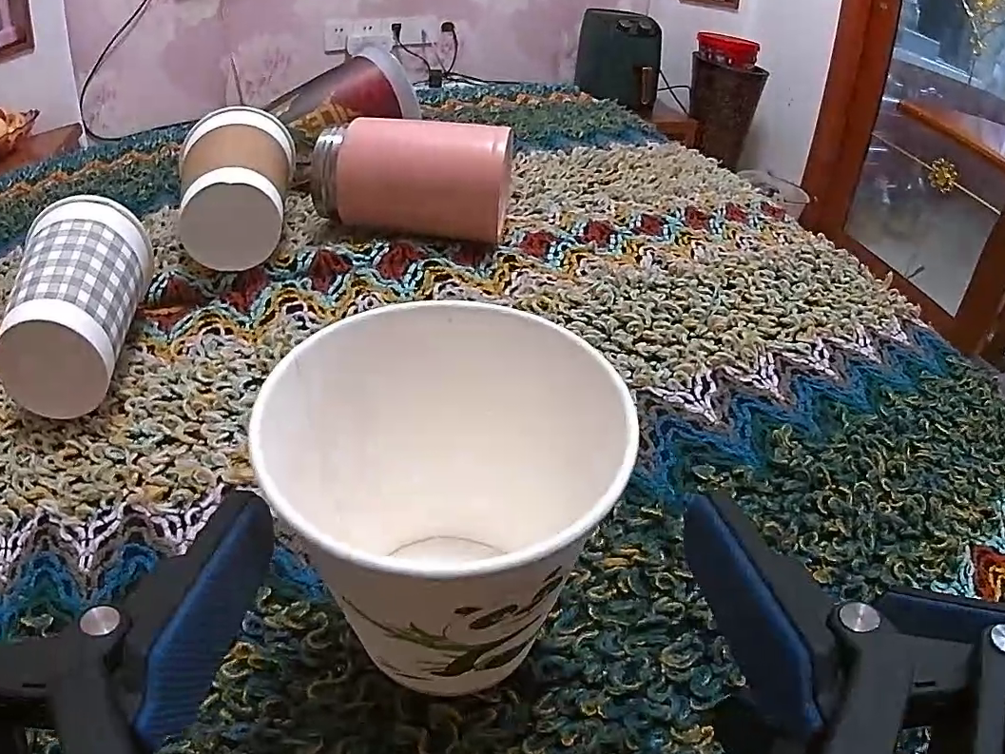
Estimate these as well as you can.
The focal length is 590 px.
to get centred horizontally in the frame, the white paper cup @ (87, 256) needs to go right.
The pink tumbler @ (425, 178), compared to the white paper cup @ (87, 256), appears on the right side in the image.
